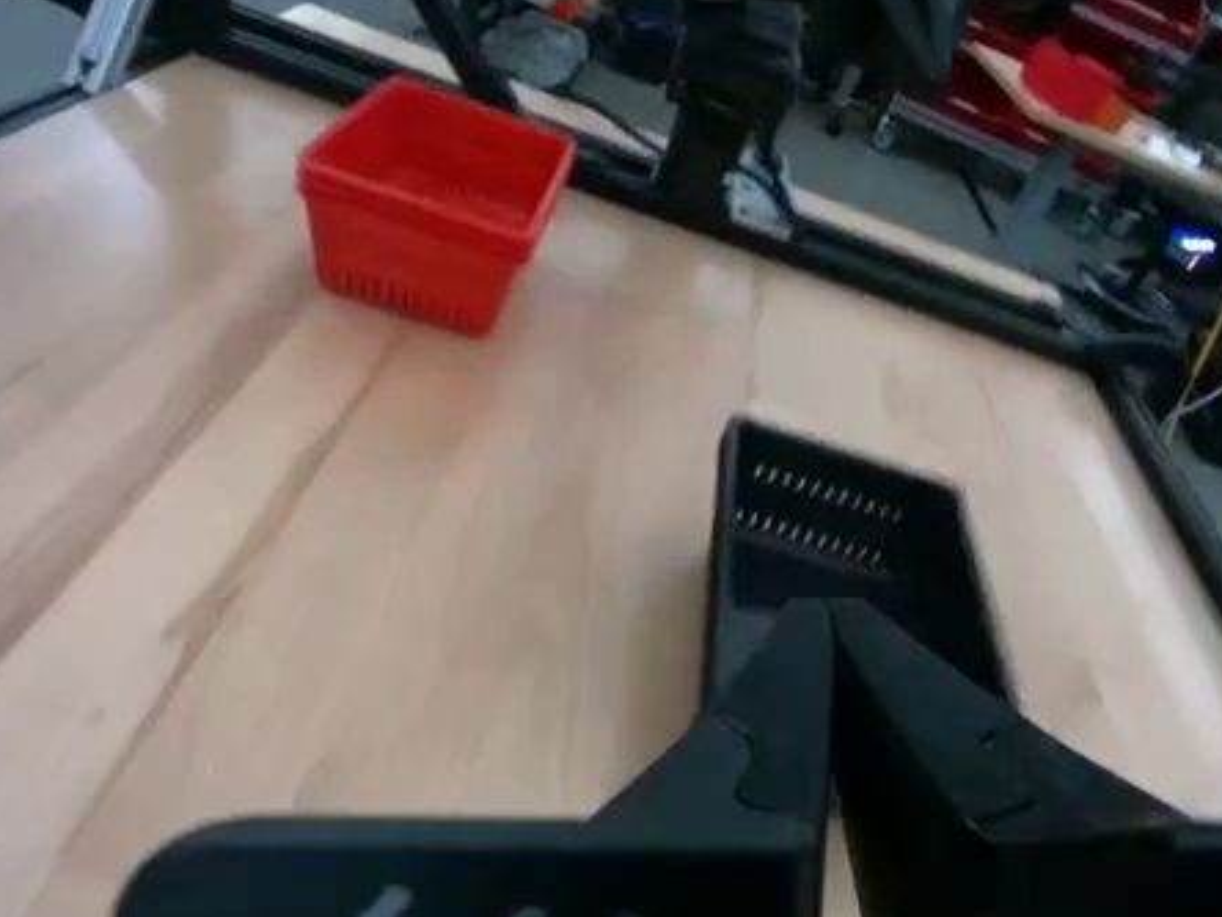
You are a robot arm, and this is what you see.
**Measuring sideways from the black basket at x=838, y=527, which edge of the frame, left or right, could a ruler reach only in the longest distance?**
left

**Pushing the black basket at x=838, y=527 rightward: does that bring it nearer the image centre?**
no

